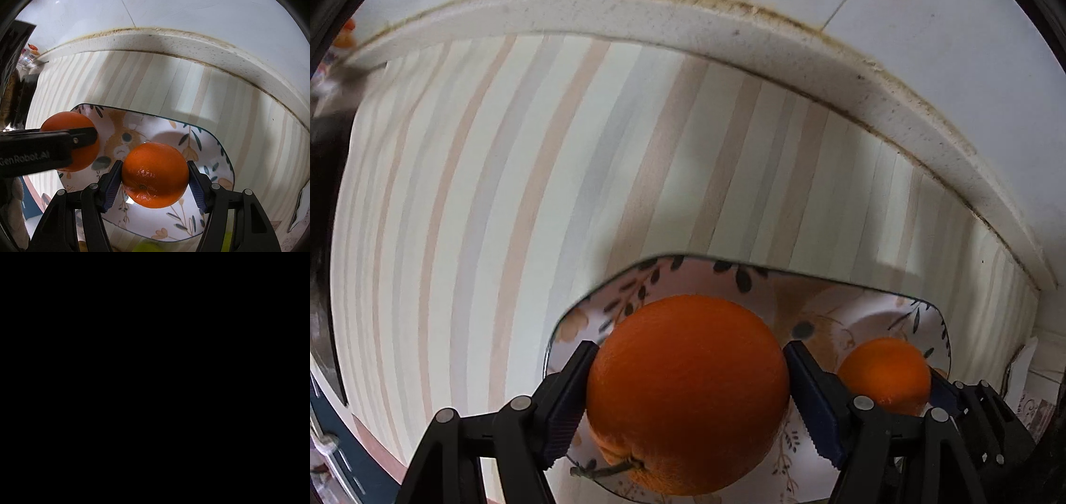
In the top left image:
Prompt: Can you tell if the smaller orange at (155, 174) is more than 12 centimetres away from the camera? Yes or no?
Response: no

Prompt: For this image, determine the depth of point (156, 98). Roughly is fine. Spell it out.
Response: sixteen centimetres

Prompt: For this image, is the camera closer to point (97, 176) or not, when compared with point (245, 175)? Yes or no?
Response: no

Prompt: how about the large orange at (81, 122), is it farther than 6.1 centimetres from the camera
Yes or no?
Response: yes

